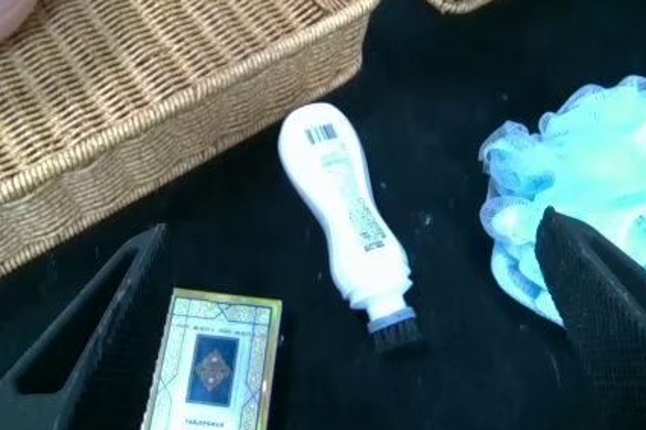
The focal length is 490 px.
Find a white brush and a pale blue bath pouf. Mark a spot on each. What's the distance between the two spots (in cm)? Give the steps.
White brush: pixel (348, 222), depth ≈ 26.8 cm
Pale blue bath pouf: pixel (645, 192), depth ≈ 21.9 cm
Gap in the image plane ≈ 13.1 cm
Depth gap = 26.8 - 21.9 = 4.9 cm
Straight-line distance = √(gap in the image plane² + depth gap²) = √(13.1² + 4.9²) = 14.0 cm
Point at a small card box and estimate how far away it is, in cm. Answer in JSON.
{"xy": [212, 386], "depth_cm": 24.6}
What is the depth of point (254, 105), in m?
0.294
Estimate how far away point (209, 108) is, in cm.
26.8
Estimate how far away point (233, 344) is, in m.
0.255
